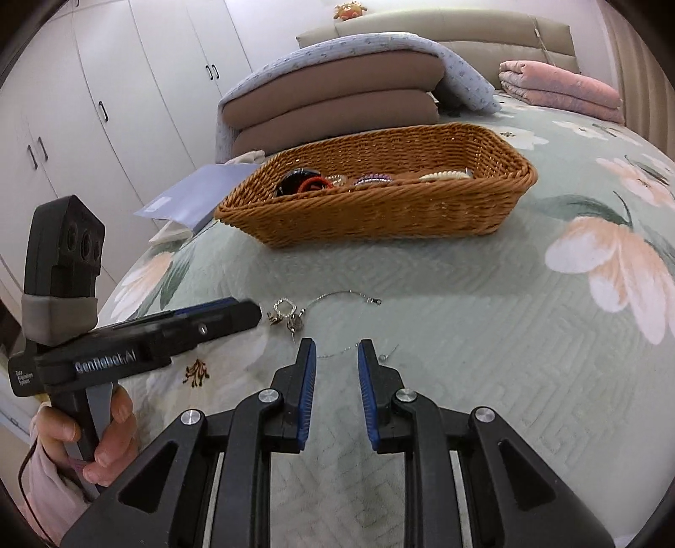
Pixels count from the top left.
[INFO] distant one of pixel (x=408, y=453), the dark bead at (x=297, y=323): dark bead at (x=297, y=323)
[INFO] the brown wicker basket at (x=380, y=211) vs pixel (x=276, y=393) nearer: pixel (x=276, y=393)
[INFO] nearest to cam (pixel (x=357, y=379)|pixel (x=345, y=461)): pixel (x=345, y=461)
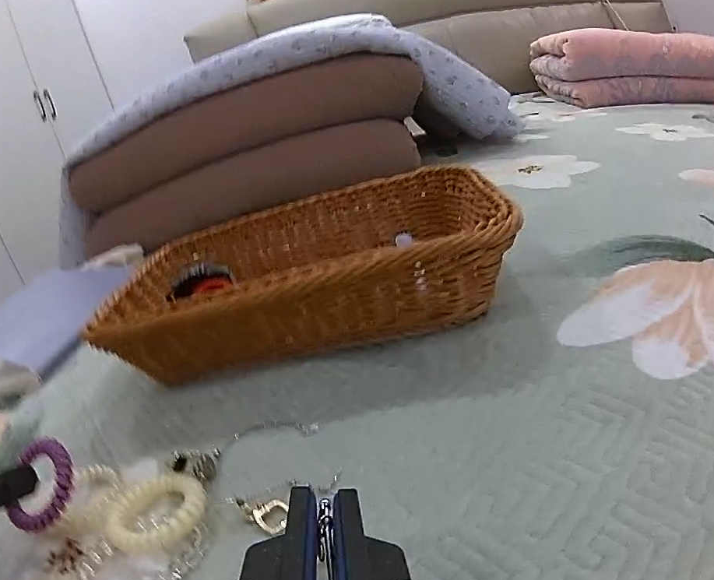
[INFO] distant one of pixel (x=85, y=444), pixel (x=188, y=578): pixel (x=85, y=444)
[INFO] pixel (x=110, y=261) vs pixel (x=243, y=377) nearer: pixel (x=243, y=377)
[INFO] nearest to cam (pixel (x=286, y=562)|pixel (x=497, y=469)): pixel (x=286, y=562)
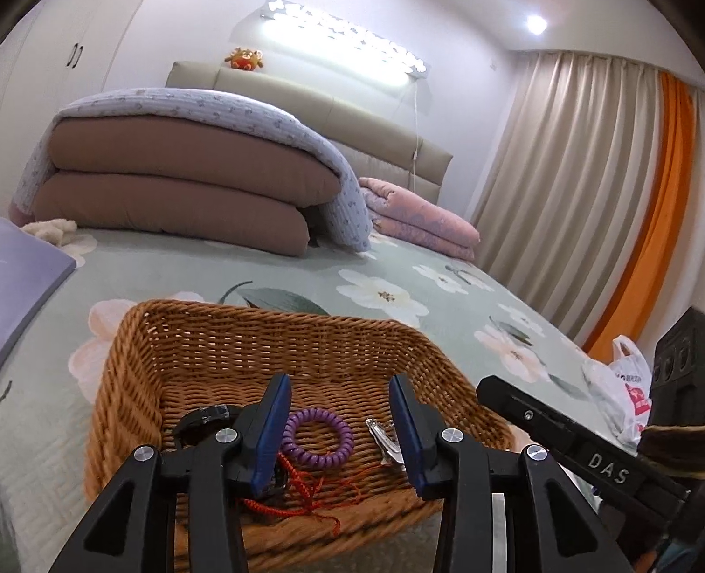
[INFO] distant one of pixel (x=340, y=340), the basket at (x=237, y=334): pixel (x=340, y=340)
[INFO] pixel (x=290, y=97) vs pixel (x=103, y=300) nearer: pixel (x=103, y=300)
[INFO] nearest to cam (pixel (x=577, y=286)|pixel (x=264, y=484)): pixel (x=264, y=484)
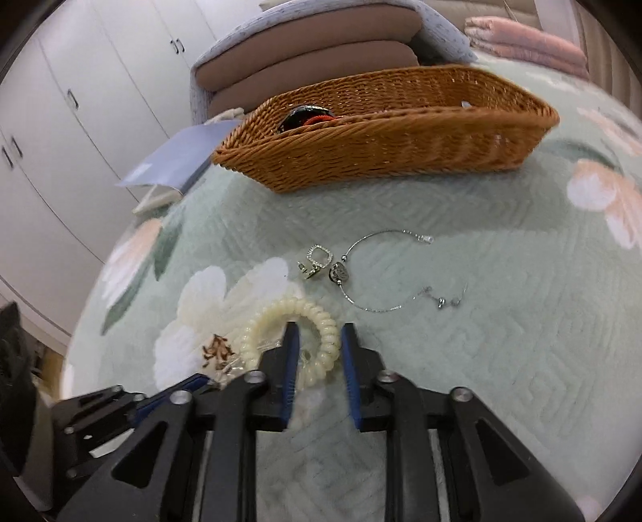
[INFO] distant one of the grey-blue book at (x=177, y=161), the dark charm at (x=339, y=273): grey-blue book
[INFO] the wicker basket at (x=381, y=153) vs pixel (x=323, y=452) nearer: pixel (x=323, y=452)
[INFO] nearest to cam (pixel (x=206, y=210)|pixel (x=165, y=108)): pixel (x=206, y=210)
